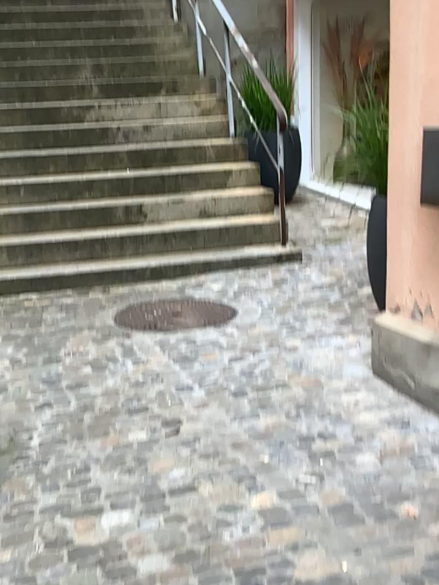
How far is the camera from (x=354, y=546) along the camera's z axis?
267 cm

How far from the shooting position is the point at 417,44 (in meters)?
3.48

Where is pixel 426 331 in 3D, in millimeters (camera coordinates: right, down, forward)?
(819, 157, 3594)

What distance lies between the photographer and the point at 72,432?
11.6 feet

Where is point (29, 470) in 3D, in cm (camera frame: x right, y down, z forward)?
(-69, 65, 323)

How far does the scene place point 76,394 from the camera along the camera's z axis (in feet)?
13.0

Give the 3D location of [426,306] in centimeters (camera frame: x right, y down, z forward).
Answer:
(83, 6, 363)

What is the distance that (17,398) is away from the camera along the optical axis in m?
3.94

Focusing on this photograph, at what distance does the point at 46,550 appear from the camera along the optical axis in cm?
269

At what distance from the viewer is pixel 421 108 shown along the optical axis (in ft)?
11.4

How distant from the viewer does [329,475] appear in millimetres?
3122

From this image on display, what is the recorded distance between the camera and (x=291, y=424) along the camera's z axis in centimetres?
355
